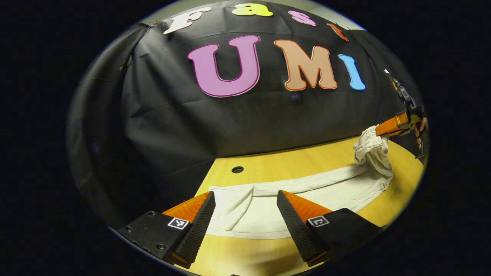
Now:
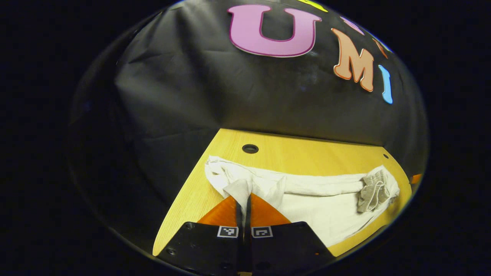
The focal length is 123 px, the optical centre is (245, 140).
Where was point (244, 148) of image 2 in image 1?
[233, 170]
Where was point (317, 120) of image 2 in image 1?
[289, 133]
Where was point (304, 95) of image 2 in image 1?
[269, 118]
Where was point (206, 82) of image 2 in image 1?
[194, 127]
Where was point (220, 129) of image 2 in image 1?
[215, 160]
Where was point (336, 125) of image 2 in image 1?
[310, 132]
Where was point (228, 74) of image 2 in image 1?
[207, 119]
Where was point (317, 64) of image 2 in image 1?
[270, 87]
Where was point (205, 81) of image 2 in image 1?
[193, 127]
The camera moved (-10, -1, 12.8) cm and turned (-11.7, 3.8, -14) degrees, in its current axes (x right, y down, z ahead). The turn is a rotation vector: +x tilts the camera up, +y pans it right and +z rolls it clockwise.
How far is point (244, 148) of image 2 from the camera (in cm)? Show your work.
Match in image 1: (233, 170)
Lens distortion: too large to triangulate
Depth by eye ~ 39.4 cm
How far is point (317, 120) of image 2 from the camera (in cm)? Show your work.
Match in image 1: (289, 133)
Lens distortion: too large to triangulate
Depth by eye ~ 42.5 cm
